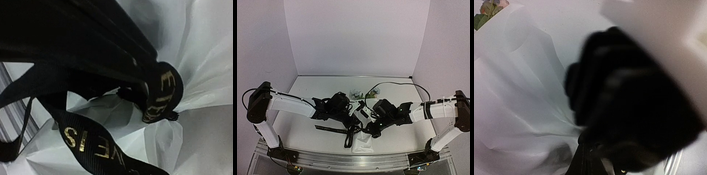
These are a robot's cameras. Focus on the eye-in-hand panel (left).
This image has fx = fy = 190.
<question>Give me the range from the camera to the point at x=215, y=141.</question>
<answer>~14.7 centimeters</answer>
<question>Give me the range from the camera to the white paper seen at x=65, y=172.</question>
<answer>~12.5 centimeters</answer>
<question>Give me the range from the camera to the ribbon seen at x=160, y=95.</question>
<answer>~7.6 centimeters</answer>
<question>Give me the range from the camera to the point at x=23, y=162.</question>
<answer>~12.0 centimeters</answer>
<question>Give me the range from the camera to the point at x=136, y=72.</question>
<answer>~6.5 centimeters</answer>
<question>Give me the range from the camera to the point at x=216, y=153.</question>
<answer>~14.6 centimeters</answer>
<question>Is the separation between the point at x=178, y=91 and the camera under 5.6 centimeters?</question>
<answer>no</answer>
<question>What depth would a depth sensor at the camera report for the point at x=21, y=157?</question>
<answer>~12.2 centimeters</answer>
